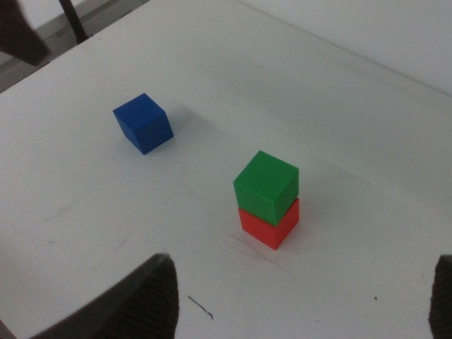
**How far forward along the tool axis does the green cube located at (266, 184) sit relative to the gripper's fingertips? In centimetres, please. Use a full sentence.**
Depth-wise, along the approach, the green cube located at (266, 184) lies in front of the fingers by 30.0 centimetres.

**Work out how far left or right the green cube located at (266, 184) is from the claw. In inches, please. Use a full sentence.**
Taken left-right from the claw, the green cube located at (266, 184) is located 1.0 inches left.

